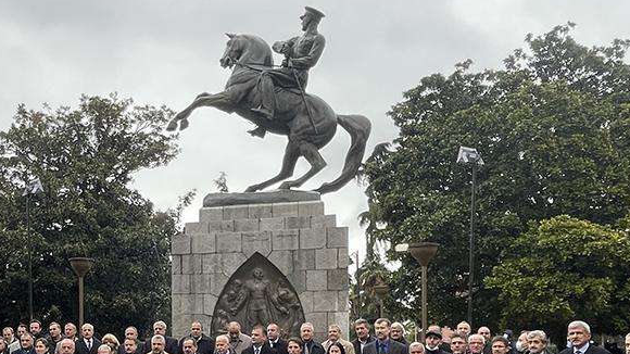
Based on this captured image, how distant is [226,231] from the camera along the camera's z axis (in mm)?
13654

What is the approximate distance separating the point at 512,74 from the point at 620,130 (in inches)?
181

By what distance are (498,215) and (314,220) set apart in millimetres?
14292

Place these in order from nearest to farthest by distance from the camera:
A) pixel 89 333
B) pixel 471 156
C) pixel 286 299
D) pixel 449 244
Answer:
pixel 89 333 → pixel 286 299 → pixel 471 156 → pixel 449 244

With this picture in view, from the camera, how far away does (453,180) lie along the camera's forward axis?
28.2m

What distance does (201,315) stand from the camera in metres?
13.2

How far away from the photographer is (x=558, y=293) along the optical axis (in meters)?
23.7

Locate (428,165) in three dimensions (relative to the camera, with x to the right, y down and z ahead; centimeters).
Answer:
(406, -37, 2838)

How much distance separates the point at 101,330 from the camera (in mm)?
26669

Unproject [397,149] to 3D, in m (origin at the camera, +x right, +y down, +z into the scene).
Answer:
(3.13, -1.04, 30.31)

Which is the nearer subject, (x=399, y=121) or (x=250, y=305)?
(x=250, y=305)

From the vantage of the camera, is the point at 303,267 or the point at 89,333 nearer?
the point at 89,333

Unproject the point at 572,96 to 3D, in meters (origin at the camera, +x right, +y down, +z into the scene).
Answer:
(8.74, -2.71, 27.69)

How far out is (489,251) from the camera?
26.1 metres

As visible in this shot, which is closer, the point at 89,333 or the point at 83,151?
the point at 89,333

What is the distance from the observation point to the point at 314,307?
1293 centimetres

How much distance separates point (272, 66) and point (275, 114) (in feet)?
3.08

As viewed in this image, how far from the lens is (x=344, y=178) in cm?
1437

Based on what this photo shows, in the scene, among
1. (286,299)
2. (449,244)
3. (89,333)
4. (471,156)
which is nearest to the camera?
(89,333)

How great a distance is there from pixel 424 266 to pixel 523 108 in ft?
41.1

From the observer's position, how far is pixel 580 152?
2714 cm

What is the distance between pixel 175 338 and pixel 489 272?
53.7 feet

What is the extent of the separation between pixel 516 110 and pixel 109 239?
1480 cm
